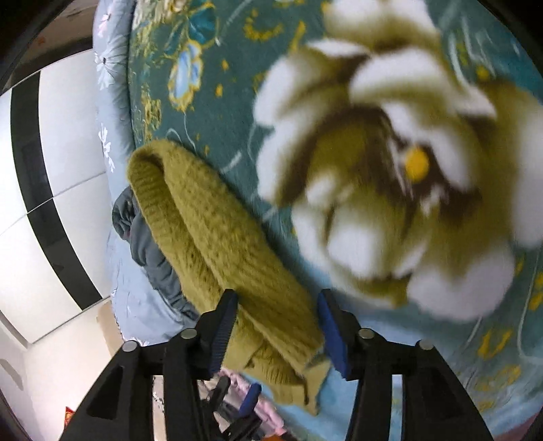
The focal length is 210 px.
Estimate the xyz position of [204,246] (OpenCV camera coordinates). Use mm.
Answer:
(-43, 8, 124)

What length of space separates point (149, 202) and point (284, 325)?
143mm

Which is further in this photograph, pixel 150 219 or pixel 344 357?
pixel 150 219

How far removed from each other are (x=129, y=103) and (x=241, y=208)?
1.224ft

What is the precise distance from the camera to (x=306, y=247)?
113 mm

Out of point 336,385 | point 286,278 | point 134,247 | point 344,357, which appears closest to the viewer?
point 344,357

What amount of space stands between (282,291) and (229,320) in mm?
34

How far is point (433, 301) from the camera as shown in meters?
0.070

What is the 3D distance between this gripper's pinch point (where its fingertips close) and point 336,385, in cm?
12.0

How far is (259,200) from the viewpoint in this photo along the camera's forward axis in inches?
4.91

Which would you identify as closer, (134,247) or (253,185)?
(253,185)

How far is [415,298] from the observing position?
7.7 centimetres

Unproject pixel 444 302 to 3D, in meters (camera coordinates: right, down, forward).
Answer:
(0.078, 0.032, 0.066)

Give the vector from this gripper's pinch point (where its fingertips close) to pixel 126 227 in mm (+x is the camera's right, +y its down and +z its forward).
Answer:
(-283, -46, 192)

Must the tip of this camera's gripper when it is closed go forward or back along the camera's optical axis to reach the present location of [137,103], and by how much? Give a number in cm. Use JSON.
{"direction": "forward", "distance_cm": 11.1}

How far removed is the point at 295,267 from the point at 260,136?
7.9 cm

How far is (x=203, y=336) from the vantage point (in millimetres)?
72

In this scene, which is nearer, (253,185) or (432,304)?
(432,304)

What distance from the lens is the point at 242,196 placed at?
0.436ft

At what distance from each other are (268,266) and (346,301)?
50mm

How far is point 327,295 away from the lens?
0.106 m

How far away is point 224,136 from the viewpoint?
0.121 m

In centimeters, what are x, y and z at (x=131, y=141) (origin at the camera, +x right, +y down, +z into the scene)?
(-27.8, -17.7, 30.3)

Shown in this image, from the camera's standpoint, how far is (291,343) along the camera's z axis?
105 mm

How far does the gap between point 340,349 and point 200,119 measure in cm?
16.8

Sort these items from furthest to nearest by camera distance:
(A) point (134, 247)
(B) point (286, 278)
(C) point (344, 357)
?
(A) point (134, 247), (B) point (286, 278), (C) point (344, 357)

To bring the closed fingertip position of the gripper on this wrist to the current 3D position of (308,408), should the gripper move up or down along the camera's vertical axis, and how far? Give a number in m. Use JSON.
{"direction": "down", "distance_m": 0.187}
